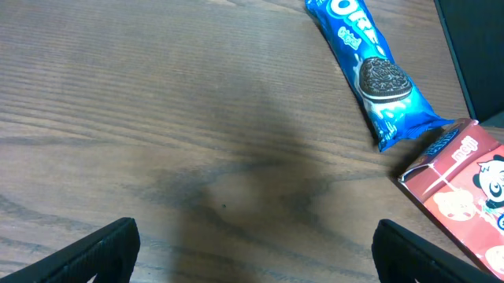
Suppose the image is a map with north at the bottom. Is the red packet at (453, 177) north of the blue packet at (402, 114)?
Yes.
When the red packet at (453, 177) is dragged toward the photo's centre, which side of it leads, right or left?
Left.
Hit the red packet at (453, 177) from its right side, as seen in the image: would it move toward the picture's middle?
Yes.
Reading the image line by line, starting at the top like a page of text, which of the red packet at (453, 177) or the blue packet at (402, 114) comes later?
The red packet.
